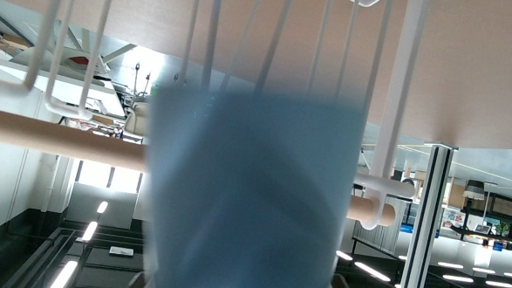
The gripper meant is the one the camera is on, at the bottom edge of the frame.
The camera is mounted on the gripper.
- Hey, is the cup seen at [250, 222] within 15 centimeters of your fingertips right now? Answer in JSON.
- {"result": true}
